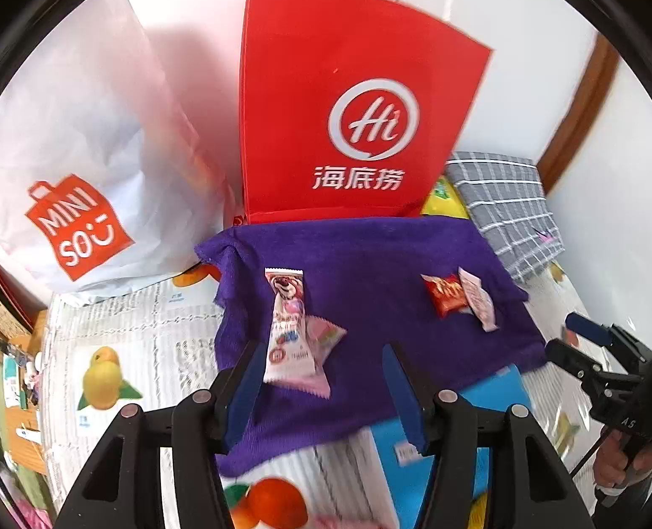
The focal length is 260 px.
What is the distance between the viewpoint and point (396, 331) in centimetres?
24.3

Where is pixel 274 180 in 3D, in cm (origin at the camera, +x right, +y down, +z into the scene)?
(-4.7, -7.8, 22.7)

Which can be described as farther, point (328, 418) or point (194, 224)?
point (194, 224)

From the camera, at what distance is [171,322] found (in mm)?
212

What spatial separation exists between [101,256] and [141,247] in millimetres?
41

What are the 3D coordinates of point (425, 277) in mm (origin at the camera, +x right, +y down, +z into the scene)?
(109, 13, 269)

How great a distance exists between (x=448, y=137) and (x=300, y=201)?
173 mm

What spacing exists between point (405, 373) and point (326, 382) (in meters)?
0.118

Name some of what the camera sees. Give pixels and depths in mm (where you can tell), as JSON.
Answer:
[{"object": "red packet", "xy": [444, 293], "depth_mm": 256}, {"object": "pale pink packet", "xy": [478, 299], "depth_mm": 252}, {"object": "long pink bear-print packet", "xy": [286, 324], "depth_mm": 196}, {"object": "red paper bag", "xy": [350, 114], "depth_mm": 189}, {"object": "blue-and-white box", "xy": [412, 450]}, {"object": "small pink packet", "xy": [327, 337], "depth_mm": 208}]

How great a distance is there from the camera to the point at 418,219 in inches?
12.34

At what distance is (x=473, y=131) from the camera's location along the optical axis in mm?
353

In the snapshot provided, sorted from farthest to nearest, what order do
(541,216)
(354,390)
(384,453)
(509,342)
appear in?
1. (541,216)
2. (509,342)
3. (354,390)
4. (384,453)

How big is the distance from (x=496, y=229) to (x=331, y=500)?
38.4 centimetres

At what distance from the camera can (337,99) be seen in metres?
0.176

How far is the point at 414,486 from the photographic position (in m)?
0.110

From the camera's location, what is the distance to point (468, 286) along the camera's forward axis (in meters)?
0.263

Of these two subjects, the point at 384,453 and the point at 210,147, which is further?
the point at 210,147

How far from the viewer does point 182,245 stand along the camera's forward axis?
214 millimetres
